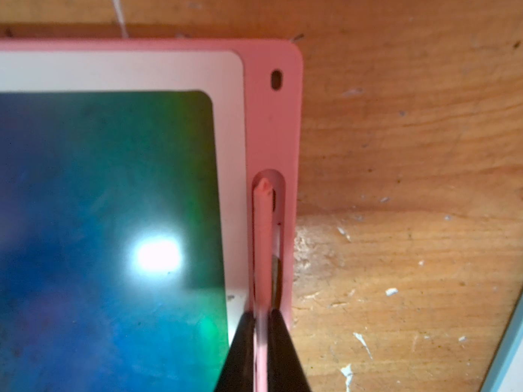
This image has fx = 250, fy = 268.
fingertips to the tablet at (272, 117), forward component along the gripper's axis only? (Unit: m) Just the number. 0.007
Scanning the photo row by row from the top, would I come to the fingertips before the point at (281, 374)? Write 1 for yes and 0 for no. 1
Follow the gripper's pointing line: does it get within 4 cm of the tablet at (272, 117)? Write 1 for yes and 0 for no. 0
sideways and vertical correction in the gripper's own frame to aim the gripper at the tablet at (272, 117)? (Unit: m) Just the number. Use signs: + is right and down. [0.002, -0.072]
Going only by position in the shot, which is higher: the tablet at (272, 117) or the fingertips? the tablet at (272, 117)
